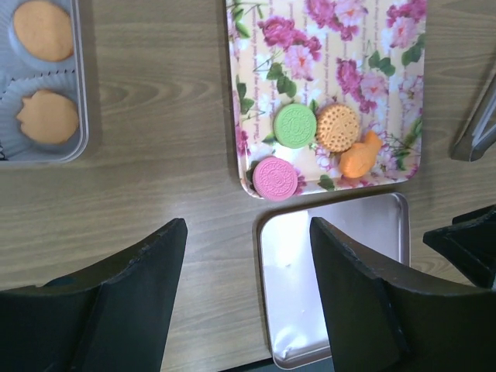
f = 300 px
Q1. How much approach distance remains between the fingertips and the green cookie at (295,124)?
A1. 15.9 cm

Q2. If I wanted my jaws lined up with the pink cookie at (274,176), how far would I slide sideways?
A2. right: 2.6 cm

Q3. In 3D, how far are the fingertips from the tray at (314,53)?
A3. 22.5 cm

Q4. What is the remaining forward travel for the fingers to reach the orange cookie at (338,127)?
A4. 16.3 cm

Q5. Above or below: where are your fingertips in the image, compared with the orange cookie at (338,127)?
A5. below

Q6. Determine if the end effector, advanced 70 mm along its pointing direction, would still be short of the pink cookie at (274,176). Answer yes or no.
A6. yes

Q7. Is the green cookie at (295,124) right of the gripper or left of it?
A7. right

